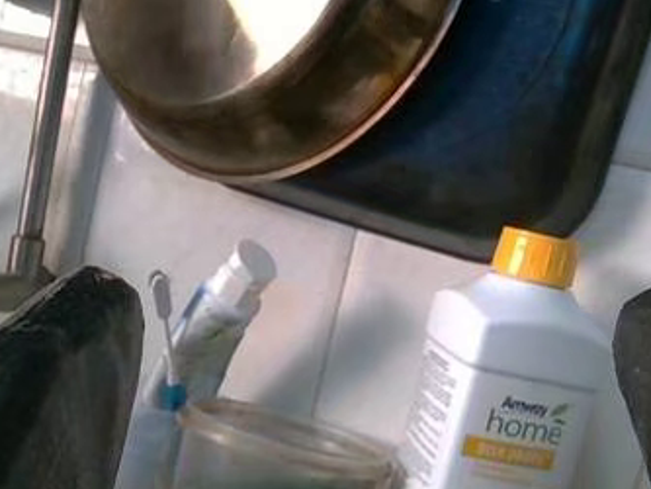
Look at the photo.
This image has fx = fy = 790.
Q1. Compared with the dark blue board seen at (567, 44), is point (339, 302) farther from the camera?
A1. yes

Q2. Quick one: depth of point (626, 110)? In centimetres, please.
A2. 42.4cm

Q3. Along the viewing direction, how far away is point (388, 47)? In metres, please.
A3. 0.396m

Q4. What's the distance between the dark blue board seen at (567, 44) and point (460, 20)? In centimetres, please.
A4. 5.5cm

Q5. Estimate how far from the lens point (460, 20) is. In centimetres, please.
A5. 40.5cm

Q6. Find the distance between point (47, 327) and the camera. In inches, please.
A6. 3.0in

